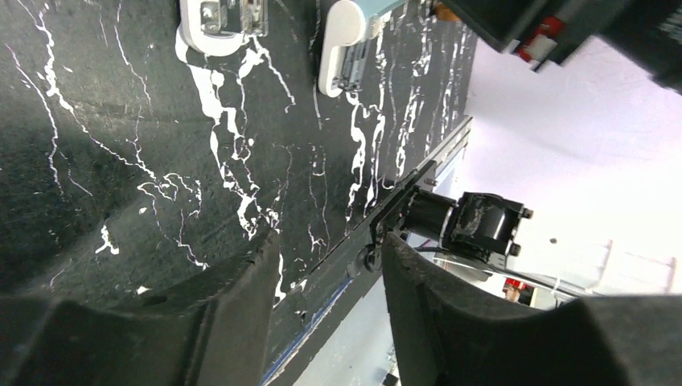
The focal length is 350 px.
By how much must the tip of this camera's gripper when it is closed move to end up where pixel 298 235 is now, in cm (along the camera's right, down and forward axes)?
(-2.7, 1.4, 13.4)

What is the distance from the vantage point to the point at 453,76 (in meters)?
0.510

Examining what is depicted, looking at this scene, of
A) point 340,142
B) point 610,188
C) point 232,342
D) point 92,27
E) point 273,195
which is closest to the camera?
point 232,342

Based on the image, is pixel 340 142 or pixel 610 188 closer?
pixel 340 142

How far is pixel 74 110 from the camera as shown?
0.127 m

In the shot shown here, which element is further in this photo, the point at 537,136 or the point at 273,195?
the point at 537,136

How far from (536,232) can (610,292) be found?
0.286 ft

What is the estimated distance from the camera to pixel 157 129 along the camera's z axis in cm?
15.6

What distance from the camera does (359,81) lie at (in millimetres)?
271

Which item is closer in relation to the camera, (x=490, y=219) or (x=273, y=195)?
(x=273, y=195)

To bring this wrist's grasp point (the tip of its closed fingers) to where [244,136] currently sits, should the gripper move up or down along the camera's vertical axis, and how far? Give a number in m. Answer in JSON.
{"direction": "up", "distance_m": 0.053}

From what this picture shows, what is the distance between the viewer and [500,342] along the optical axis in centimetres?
4.7

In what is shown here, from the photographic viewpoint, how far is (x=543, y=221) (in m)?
0.387

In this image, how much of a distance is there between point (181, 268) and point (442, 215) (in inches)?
13.41

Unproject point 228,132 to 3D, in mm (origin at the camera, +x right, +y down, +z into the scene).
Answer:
(-58, -35, 191)

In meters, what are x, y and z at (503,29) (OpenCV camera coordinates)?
(0.074, -0.073, 0.151)

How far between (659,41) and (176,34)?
197mm

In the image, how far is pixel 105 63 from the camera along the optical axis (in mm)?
131

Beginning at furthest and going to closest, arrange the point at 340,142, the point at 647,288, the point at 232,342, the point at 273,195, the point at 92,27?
the point at 647,288 → the point at 340,142 → the point at 273,195 → the point at 92,27 → the point at 232,342

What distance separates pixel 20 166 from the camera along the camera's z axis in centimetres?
11.9

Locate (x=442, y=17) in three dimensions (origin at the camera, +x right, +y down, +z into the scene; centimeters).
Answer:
(11.7, -19.3, 37.2)

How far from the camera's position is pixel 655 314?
3.3 centimetres

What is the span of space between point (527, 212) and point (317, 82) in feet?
0.951

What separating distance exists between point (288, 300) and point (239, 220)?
111 millimetres

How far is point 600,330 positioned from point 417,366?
2.27 inches

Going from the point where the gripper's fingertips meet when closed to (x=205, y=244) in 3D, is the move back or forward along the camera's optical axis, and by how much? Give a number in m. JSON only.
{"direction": "forward", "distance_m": 0.052}

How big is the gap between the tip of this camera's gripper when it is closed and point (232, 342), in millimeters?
75
